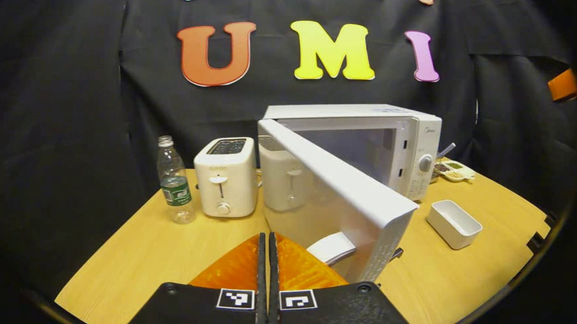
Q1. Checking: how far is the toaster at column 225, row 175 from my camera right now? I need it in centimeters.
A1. Approx. 40.8 centimeters.

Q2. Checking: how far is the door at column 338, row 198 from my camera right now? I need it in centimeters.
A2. Approx. 13.5 centimeters.

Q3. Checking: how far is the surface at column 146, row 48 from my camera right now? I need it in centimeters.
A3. Approx. 58.3 centimeters.

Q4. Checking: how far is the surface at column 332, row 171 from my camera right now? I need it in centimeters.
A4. Approx. 15.8 centimeters.

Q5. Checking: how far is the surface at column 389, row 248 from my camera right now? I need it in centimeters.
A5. Approx. 11.5 centimeters.

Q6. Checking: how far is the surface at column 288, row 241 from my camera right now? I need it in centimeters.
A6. Approx. 13.3 centimeters.

